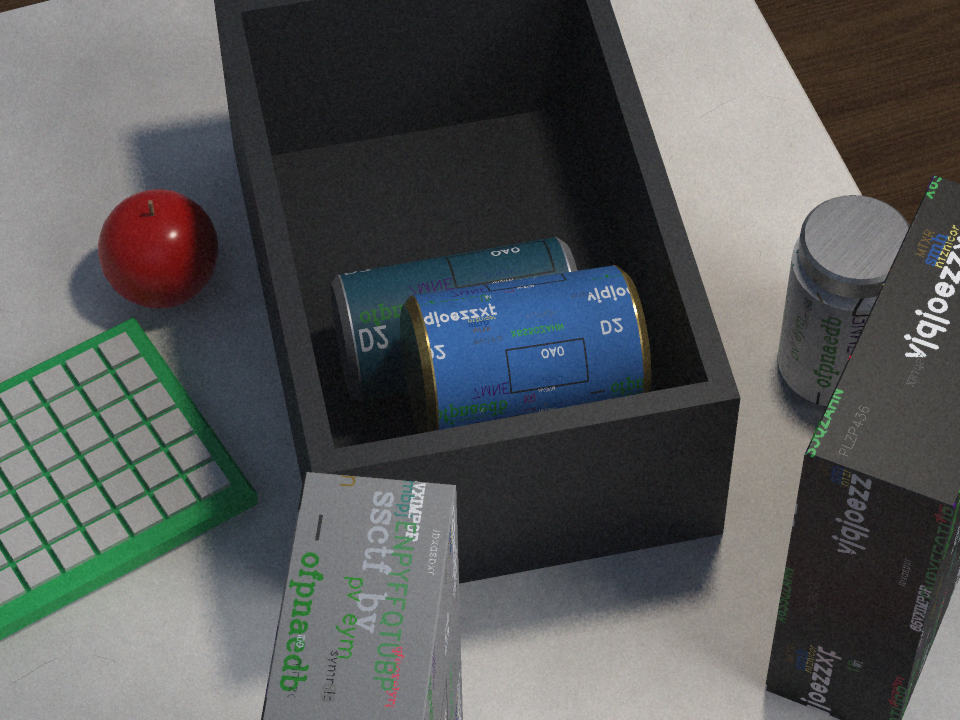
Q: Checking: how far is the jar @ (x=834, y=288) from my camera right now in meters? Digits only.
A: 1.26
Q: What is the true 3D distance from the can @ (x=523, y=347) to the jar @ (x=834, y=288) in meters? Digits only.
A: 0.16
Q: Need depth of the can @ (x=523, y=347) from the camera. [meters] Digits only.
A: 1.23
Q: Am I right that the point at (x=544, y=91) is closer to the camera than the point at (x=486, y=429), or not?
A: nope
